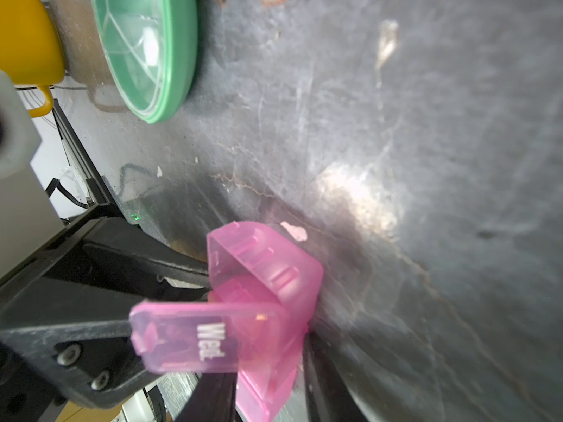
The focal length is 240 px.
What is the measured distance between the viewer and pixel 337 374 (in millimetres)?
71

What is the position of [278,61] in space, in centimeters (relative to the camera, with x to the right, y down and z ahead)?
(-0.1, -4.0, 6.7)

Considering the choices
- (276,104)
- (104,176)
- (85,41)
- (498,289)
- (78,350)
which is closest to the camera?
(498,289)

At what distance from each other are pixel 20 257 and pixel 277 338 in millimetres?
119

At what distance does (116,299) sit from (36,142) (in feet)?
0.21

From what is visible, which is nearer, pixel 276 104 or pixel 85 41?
pixel 276 104

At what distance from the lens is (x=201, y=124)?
0.337 ft

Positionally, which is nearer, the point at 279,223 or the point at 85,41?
the point at 279,223

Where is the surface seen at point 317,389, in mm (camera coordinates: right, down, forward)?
(11, 50, 71)

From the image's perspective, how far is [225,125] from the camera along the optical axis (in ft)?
0.30

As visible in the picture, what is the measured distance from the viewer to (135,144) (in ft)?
0.56

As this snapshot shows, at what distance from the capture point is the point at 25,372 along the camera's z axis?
0.09 metres

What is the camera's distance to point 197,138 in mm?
108

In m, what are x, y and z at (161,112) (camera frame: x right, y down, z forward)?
(-0.047, -0.036, 0.090)

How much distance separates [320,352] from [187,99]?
110 mm

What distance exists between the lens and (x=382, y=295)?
0.220 feet

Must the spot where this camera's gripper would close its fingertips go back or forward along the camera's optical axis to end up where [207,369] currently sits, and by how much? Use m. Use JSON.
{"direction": "back", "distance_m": 0.021}

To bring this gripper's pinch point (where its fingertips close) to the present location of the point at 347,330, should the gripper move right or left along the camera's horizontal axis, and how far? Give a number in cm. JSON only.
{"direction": "right", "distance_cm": 2.6}

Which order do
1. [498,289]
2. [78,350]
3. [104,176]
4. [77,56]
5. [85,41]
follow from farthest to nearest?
1. [104,176]
2. [77,56]
3. [85,41]
4. [78,350]
5. [498,289]

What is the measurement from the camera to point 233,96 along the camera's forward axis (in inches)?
3.28

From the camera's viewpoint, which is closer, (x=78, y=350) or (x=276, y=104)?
(x=276, y=104)

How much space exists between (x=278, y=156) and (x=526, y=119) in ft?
0.18

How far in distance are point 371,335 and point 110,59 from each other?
0.15 metres

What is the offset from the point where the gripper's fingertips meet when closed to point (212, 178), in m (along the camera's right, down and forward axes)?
(-0.029, -0.065, 0.015)

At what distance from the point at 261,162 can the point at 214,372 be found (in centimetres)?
6.5

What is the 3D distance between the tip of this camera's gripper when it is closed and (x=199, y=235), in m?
0.07

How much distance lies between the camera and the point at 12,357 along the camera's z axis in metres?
0.09
